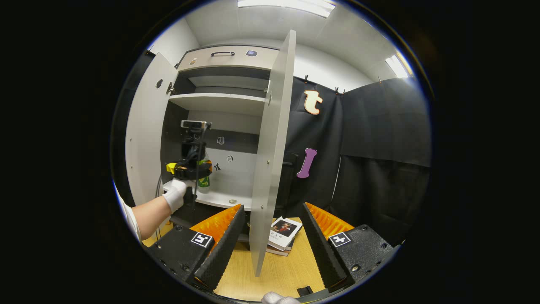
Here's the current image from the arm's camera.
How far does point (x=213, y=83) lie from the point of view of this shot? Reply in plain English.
The distance from the camera to point (x=213, y=83) is 51.8 centimeters.
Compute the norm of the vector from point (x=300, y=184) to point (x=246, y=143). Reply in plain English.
Point (x=300, y=184) and point (x=246, y=143) are 63.0 centimeters apart.
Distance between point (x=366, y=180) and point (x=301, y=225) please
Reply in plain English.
A straight line from point (x=366, y=180) to point (x=301, y=225) would be 66.3 centimeters long.
